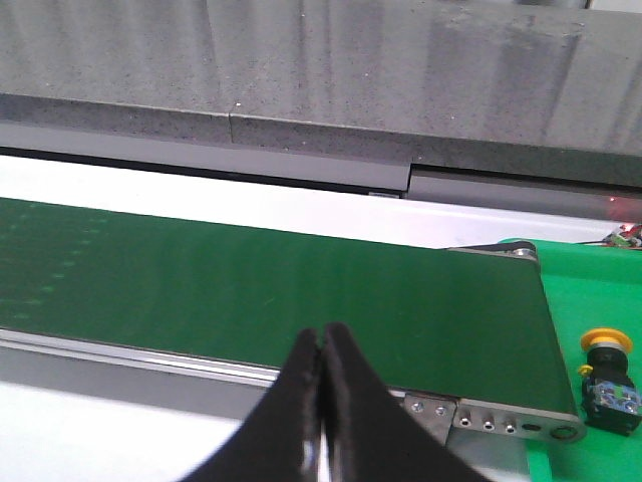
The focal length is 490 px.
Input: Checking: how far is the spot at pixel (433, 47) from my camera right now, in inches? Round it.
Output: 31 in
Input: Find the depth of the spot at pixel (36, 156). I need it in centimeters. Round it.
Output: 68 cm
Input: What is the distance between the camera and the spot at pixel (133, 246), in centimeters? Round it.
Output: 43 cm
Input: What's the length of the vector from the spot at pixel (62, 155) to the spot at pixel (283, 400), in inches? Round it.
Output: 27 in
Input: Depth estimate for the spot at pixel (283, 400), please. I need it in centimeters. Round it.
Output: 8 cm
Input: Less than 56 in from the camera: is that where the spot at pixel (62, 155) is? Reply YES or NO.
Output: YES
